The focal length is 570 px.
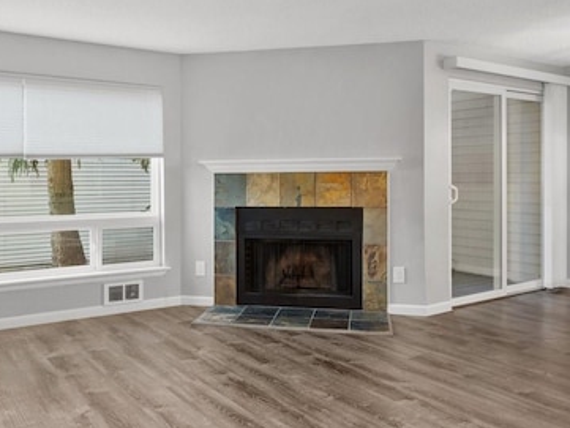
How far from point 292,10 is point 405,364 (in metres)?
2.45

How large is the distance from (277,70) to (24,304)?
290 cm

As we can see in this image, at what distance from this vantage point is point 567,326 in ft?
15.5

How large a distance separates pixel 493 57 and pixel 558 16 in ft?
4.05

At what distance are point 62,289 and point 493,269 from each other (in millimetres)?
4002

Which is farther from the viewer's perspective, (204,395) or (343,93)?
(343,93)

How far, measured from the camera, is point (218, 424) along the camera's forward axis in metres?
2.78

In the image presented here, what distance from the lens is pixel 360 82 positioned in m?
4.95

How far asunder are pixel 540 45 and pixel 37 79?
4.29 metres

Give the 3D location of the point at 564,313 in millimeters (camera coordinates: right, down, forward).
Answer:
(2406, 853, 5159)

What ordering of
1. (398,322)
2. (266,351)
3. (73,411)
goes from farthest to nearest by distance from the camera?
(398,322) > (266,351) > (73,411)

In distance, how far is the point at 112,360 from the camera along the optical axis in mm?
3662

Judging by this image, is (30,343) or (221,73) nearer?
(30,343)

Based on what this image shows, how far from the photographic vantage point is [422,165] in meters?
4.90

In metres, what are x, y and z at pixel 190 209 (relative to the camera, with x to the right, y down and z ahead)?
(-0.88, -0.05, 5.18)

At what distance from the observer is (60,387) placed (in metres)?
3.19

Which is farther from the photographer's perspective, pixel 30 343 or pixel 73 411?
pixel 30 343

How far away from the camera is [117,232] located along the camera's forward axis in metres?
4.95

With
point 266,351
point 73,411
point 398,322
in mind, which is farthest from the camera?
point 398,322

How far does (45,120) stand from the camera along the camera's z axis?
14.5 feet

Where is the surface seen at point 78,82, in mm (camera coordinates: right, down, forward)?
(-1720, -1090, 4559)

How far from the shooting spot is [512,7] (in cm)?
394

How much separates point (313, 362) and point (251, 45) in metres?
2.68
